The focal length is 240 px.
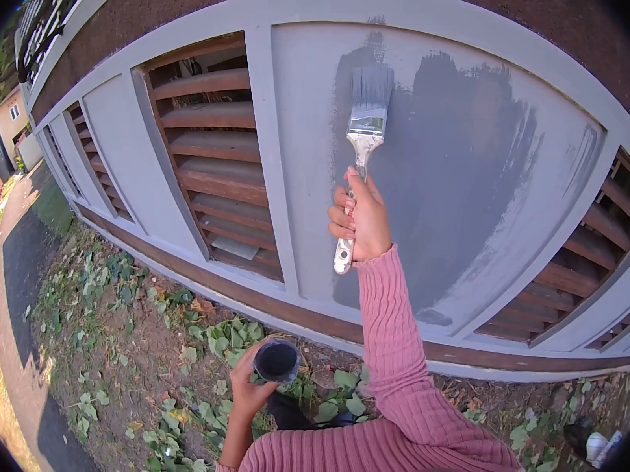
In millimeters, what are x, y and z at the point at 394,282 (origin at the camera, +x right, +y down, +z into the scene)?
(92, 54, 265)

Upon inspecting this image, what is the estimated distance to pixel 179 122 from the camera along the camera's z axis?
0.49 m

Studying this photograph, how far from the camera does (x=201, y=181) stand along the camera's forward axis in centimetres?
64.0

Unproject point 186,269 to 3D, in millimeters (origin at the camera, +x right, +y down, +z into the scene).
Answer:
(-739, 193, 1248)

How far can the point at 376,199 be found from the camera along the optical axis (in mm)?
277

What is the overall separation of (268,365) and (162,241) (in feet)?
3.03

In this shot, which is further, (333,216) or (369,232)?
(333,216)

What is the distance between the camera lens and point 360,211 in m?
0.26

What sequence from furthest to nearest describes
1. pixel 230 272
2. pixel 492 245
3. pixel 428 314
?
pixel 230 272, pixel 428 314, pixel 492 245

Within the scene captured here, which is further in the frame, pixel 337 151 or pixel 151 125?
pixel 151 125

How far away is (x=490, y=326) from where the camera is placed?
0.64 m

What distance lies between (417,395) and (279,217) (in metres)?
0.45

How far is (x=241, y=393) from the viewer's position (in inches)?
11.70

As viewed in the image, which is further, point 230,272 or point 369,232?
point 230,272

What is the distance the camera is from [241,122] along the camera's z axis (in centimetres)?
46.0

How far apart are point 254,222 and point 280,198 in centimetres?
20.5

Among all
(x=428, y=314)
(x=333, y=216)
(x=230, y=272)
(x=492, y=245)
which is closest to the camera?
(x=333, y=216)

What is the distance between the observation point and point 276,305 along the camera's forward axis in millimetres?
1048

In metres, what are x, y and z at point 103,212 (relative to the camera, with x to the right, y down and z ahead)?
(-1.430, -0.164, 1.170)

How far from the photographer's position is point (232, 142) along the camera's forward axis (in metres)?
0.54

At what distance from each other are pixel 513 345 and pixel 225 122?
1.25 meters

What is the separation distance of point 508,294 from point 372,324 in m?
0.47

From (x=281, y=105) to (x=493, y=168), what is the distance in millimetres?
367
